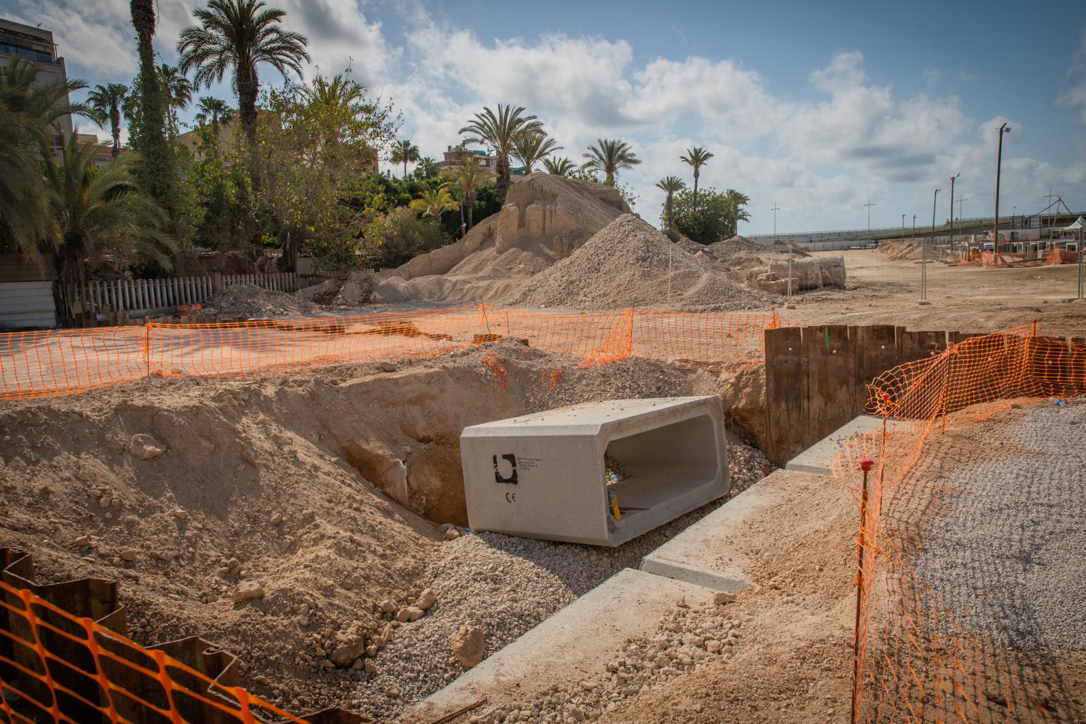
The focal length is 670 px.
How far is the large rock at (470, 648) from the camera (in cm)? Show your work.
Edges: (468, 624), (468, 667)
True span ≈ 35.4 cm
Apparent span = 667 - 624 = 43 px
Depth = focal length · true span / apparent span = 670 · 35.4 / 43 = 551.6 cm
